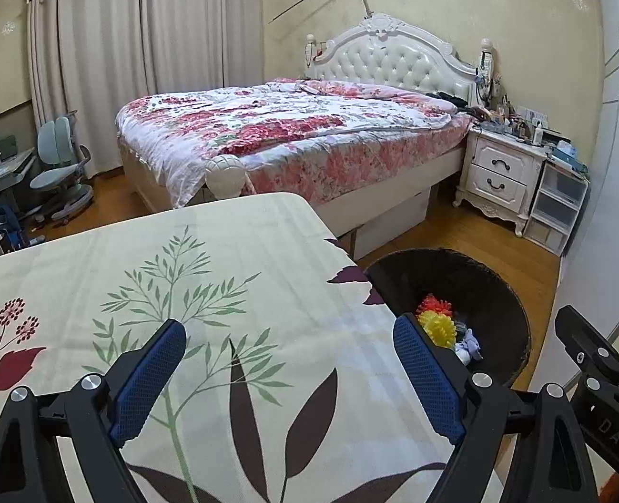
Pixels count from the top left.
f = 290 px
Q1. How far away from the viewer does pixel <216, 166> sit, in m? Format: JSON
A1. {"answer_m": 0.578}

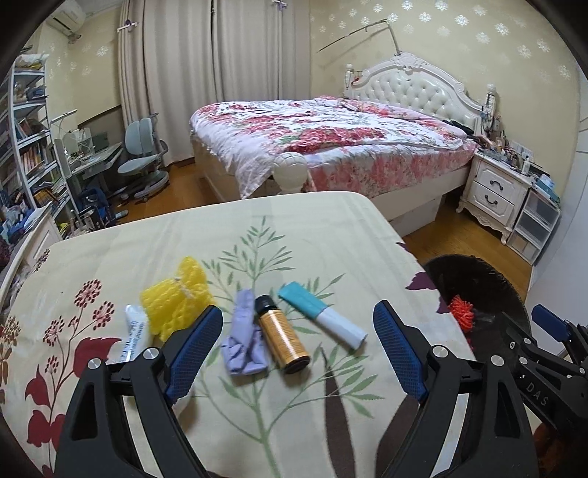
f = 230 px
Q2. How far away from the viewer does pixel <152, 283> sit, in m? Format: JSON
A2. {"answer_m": 0.227}

